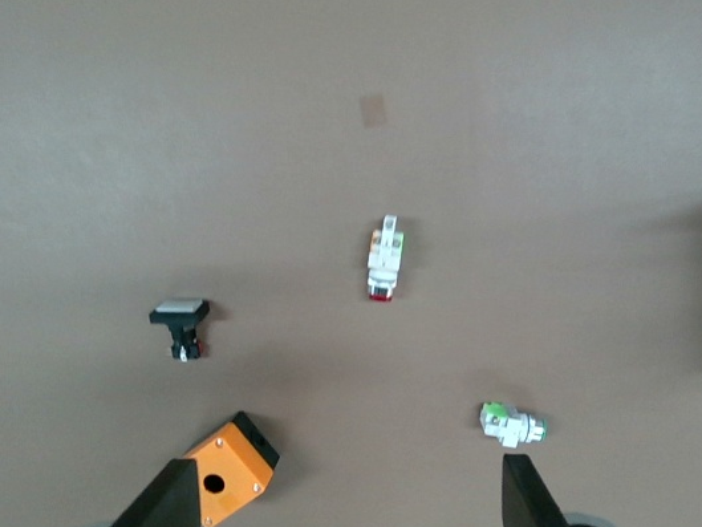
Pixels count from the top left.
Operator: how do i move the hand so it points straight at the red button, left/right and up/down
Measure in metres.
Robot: That's 0.008 metres to the right and 0.048 metres up.
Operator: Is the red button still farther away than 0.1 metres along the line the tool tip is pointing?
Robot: yes
